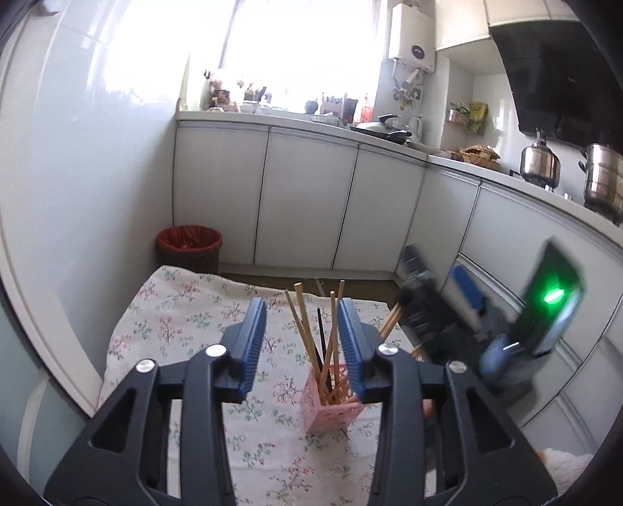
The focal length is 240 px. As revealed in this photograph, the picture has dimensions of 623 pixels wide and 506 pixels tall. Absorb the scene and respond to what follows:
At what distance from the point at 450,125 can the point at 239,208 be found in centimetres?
140.1

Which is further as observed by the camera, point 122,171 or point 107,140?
point 122,171

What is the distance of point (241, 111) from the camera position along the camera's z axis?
113.0 centimetres

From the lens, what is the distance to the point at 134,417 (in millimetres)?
42

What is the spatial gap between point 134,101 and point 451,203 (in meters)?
1.217

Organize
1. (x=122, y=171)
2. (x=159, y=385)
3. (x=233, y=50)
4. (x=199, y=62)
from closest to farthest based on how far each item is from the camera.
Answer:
1. (x=159, y=385)
2. (x=122, y=171)
3. (x=199, y=62)
4. (x=233, y=50)

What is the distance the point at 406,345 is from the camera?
46.9cm

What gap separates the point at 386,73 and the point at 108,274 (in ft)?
6.043

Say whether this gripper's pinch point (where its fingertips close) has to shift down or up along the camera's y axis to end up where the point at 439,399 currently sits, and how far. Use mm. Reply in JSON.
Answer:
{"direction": "down", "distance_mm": 21}

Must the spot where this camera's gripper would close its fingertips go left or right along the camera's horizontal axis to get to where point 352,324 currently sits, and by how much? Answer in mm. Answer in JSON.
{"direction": "right", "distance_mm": 23}

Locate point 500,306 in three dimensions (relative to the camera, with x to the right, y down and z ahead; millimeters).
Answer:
(705, 214, 607)

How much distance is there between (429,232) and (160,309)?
3.686 feet

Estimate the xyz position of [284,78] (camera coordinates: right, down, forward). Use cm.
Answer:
(-10.6, -110.1, 130.2)

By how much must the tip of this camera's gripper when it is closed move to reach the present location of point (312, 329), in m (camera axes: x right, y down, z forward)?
(0.025, 0.142, 0.356)

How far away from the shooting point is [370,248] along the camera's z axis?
121.6 cm

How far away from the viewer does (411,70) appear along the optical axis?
1.238 metres

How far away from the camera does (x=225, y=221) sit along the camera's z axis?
3.325 ft

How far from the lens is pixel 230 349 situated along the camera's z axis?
0.271 feet

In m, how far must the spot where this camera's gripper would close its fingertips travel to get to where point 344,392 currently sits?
0.226

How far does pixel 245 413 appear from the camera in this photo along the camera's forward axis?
289mm

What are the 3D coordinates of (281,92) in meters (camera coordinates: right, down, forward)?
(-0.127, -0.998, 1.330)

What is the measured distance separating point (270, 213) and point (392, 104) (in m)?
1.211

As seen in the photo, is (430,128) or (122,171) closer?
(122,171)

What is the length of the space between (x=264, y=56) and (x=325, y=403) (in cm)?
177.1

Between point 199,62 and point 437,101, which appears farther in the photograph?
point 437,101

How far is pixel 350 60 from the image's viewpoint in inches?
50.63

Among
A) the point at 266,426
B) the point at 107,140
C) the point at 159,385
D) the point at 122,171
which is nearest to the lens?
the point at 159,385
